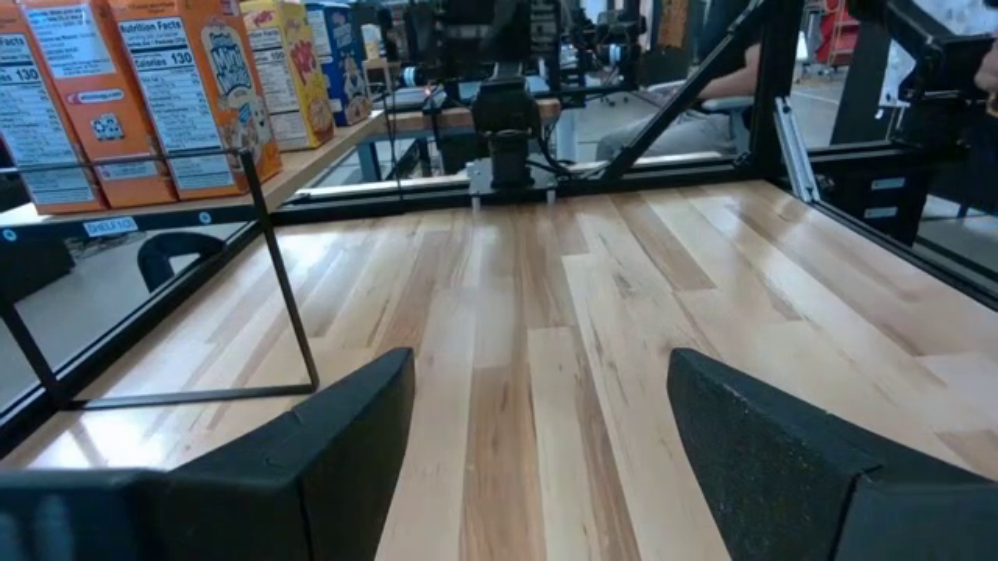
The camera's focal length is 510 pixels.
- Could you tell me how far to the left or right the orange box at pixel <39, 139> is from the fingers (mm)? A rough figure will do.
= 292 left
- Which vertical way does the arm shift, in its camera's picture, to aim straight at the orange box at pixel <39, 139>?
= up
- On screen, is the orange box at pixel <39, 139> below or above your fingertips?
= above
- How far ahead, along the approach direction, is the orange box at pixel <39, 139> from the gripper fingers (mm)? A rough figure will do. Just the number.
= 218
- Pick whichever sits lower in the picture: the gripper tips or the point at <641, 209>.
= the gripper tips
